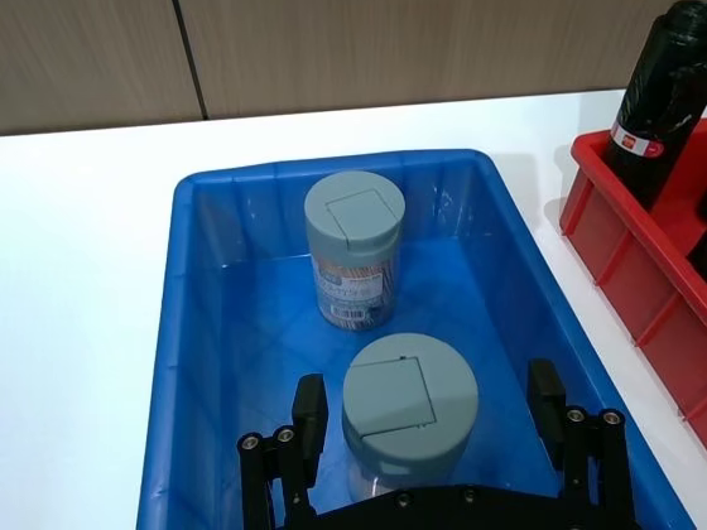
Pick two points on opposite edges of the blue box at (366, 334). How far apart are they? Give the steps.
Actual size ≈ 18.1 cm
Endpoints: (157, 356), (571, 313)
Size in the image = √((571 − 157)² + (356 − 313)²) = 416 px
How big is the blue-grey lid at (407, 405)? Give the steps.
Actual size ≈ 5.2 cm
Endpoints: (394, 476), (422, 335)
Size in the image = √((422 − 394)² + (476 − 335)²) = 144 px
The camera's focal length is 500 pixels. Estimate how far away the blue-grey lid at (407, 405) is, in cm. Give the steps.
Depth = focal length × actual size ÷ size in the image = 500 × 5.2 ÷ 144 = 18.1 cm
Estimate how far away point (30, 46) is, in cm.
35.2
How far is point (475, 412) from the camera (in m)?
0.18
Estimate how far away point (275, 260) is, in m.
0.32
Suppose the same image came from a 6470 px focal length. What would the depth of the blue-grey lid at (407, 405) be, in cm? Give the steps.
Depth = focal length × actual size ÷ size in the image = 6470 × 5.2 ÷ 144 = 233.6 cm
